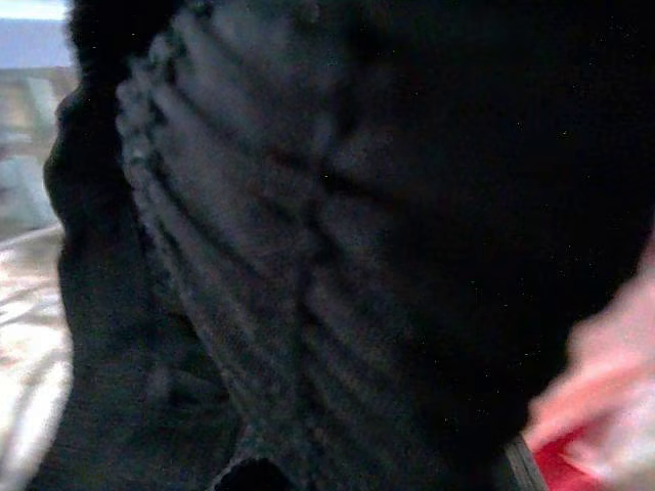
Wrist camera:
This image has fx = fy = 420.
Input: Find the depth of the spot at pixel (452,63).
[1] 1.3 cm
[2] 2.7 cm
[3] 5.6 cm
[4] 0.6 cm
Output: 3
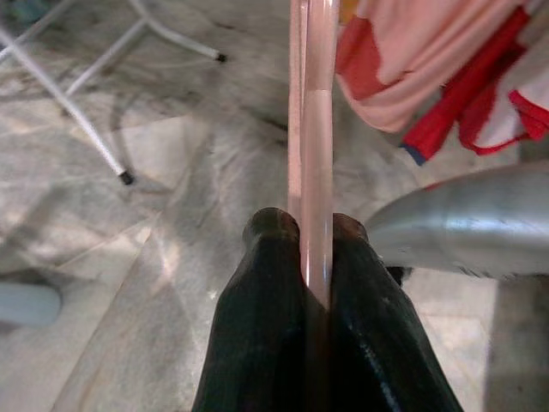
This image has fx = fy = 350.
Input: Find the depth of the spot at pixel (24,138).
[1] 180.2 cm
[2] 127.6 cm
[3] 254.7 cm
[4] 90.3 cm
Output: 4
